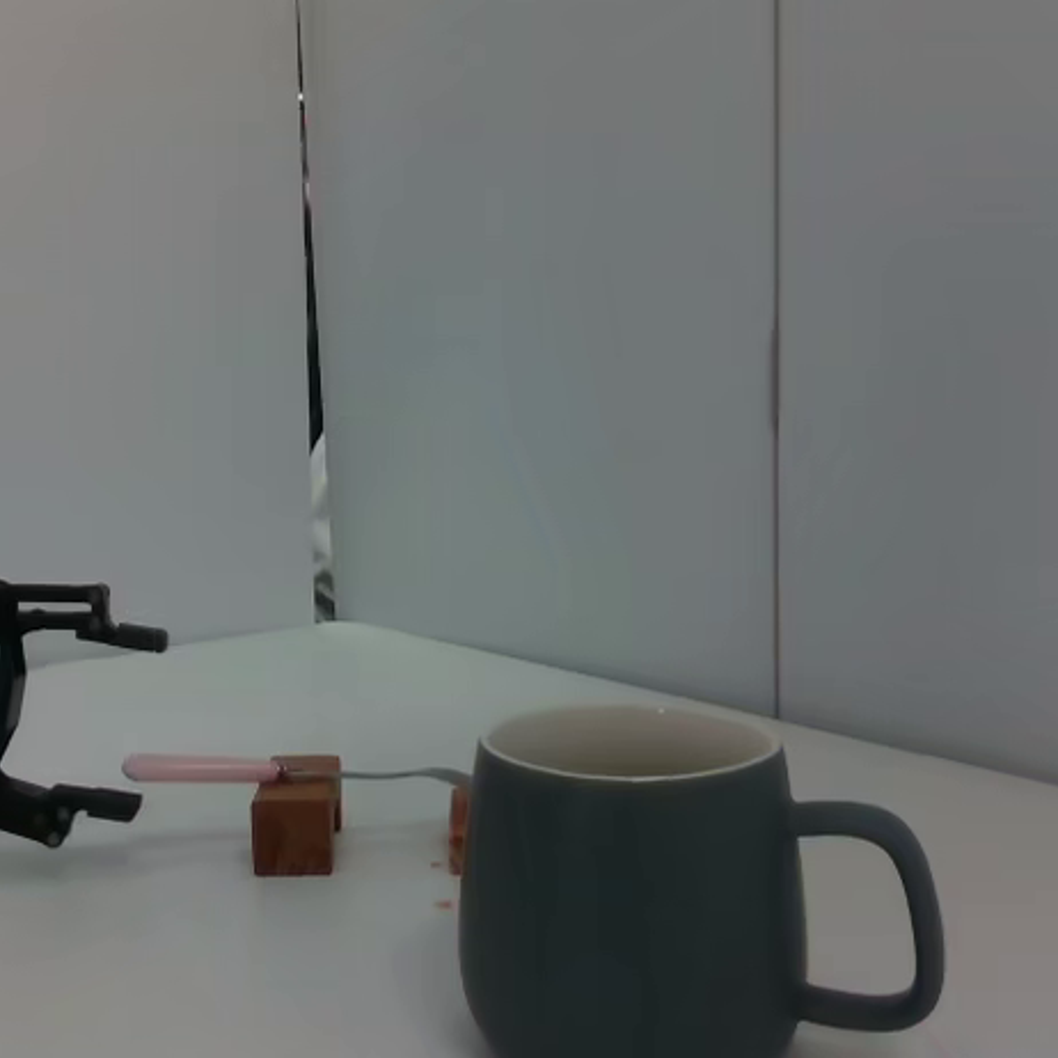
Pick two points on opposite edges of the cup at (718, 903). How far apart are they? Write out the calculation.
Real size: about 12.1 cm
Endpoints: (461, 903), (937, 903)
Apparent size = 937 - 461 = 476 px
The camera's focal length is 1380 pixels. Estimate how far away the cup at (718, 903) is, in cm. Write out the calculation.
Distance from the camera = focal length * real size / apparent size = 1380 * 12.1 / 476 = 35.1 cm
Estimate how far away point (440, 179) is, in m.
0.912
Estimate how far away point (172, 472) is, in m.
0.983
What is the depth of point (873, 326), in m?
0.662
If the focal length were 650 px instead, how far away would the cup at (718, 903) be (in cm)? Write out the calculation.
Distance from the camera = focal length * real size / apparent size = 650 * 12.1 / 476 = 16.5 cm
